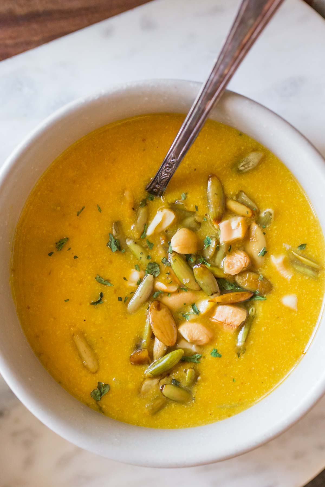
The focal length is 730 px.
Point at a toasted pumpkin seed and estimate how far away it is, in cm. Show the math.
Location: (215, 199)
Opposite edges: (213, 174), (217, 227)
Size in pixels = √((217 - 213)² + (227 - 174)²) = 53 px
Physical size ≈ 1.8 cm
Distance = focal length · physical size / size in pixels = 730 · 1.8 / 53 = 24.8 cm
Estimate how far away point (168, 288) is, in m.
0.25
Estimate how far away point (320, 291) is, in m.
0.25
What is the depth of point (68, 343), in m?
0.25
